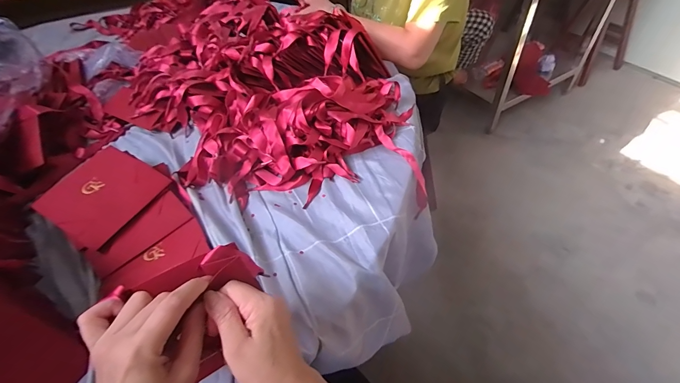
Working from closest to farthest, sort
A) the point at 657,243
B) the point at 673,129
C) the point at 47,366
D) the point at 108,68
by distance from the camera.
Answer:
the point at 47,366 < the point at 108,68 < the point at 657,243 < the point at 673,129

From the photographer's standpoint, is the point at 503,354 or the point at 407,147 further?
the point at 503,354

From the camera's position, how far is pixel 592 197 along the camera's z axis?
152.2 cm

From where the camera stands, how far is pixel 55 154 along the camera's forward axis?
0.64 metres

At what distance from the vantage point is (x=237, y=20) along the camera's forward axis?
73.3 centimetres

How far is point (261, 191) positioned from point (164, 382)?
333 millimetres

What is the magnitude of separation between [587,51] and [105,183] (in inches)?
89.56

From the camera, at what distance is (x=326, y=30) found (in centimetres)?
66.8

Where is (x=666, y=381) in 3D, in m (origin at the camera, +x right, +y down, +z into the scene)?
(1.024, 0.595, 1.059)

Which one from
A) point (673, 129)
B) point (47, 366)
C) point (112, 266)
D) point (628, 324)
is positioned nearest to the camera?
point (47, 366)

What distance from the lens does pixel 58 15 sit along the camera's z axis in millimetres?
1264

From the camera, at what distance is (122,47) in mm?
737

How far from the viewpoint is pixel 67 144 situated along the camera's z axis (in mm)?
657

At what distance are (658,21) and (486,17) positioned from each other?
51.56 inches

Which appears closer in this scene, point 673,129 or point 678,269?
point 678,269

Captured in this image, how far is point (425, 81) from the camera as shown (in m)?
1.01

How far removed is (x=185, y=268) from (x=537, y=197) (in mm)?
1640

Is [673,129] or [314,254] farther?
[673,129]

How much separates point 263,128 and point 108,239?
0.888 feet

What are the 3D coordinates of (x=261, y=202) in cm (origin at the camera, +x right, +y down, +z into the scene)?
(-12.4, 1.7, 53.1)

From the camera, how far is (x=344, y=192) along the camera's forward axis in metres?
0.54

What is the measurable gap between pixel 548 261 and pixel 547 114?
1.04 metres

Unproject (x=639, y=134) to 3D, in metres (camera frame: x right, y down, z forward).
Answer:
(1.538, -0.290, 1.734)
